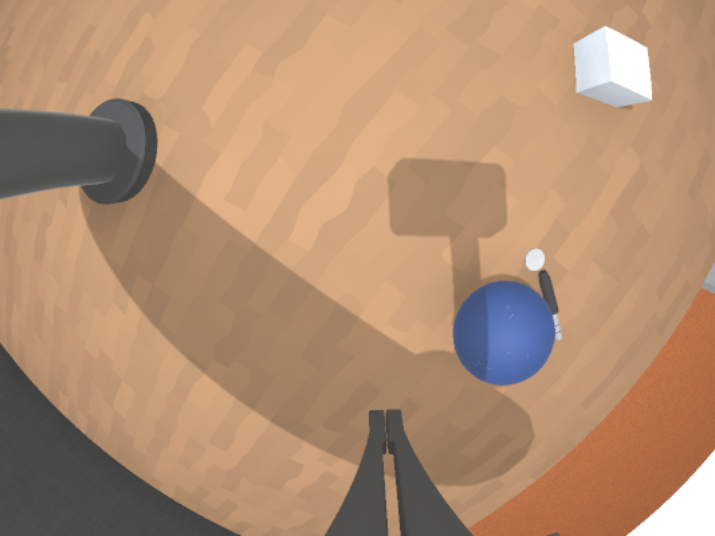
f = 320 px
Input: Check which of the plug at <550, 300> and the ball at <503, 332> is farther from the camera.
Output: the plug
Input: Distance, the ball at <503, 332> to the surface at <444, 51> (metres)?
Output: 0.200 metres
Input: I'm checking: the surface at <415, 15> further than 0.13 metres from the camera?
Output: yes
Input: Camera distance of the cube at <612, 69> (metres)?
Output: 0.148 metres
